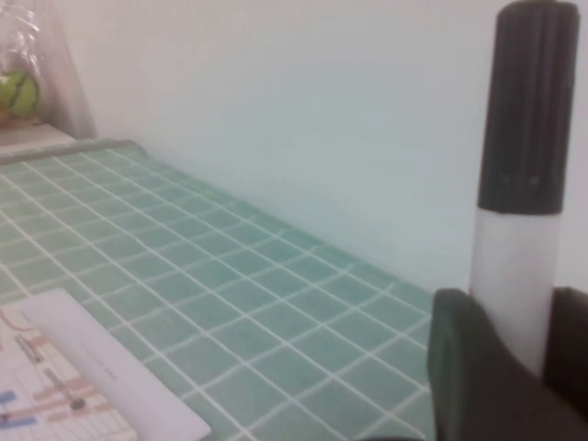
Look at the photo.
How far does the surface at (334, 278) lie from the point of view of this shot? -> about 0.500 metres
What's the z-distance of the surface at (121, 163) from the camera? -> about 0.766 metres
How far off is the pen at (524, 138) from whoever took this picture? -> about 0.103 metres
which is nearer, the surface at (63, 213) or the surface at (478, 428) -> the surface at (478, 428)
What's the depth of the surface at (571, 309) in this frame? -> about 0.102 metres
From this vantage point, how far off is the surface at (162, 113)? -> about 0.769 metres
